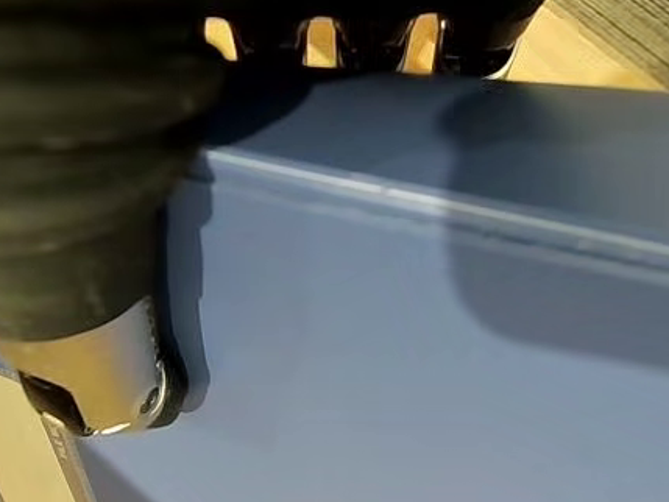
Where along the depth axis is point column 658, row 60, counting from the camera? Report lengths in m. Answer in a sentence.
The camera is 0.684 meters from point column 658, row 60.

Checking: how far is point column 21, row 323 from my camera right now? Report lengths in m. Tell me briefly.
Estimated at 0.065 meters.

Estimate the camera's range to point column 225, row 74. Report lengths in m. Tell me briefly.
Close to 0.083 meters.

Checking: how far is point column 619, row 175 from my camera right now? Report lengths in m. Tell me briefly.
0.070 meters or so.

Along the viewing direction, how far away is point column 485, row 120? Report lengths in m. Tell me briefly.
0.081 meters from the camera.

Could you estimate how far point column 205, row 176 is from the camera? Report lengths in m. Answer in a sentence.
It's about 0.069 meters away.

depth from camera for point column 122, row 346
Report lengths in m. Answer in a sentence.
It's roughly 0.074 meters from the lens.

